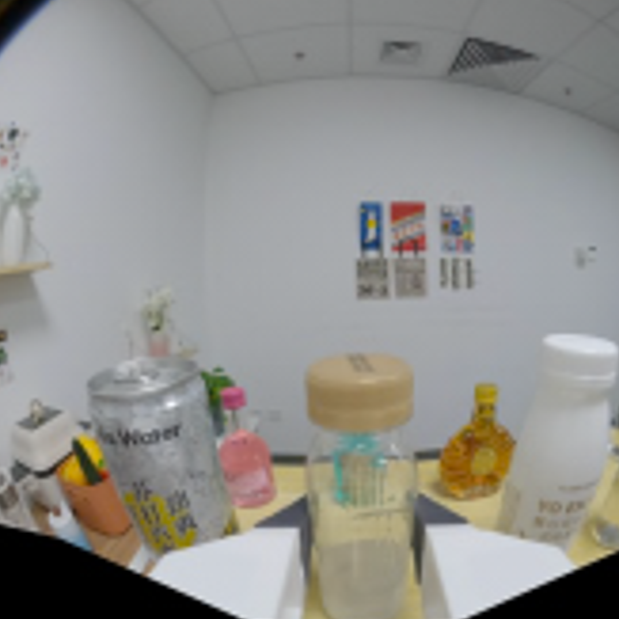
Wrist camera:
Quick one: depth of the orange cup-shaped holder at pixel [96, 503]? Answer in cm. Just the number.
47.8

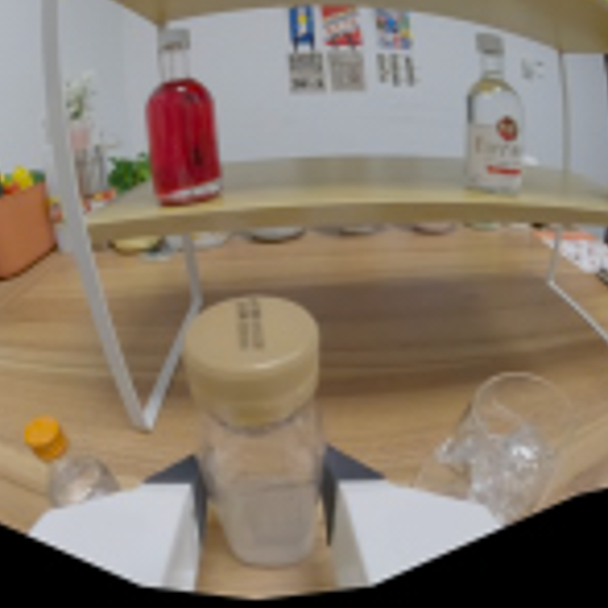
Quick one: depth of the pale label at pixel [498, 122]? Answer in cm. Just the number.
16.1

